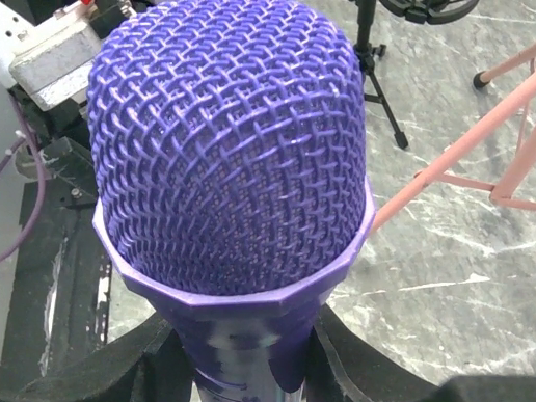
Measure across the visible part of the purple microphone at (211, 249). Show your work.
Real size ≈ 4.5 cm
Endpoints: (107, 254), (363, 243)
Apparent size = √((363 − 107)² + (254 − 243)²) = 256 px
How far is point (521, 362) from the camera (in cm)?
45.7
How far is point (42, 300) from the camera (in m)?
0.527
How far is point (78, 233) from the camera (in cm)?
56.6
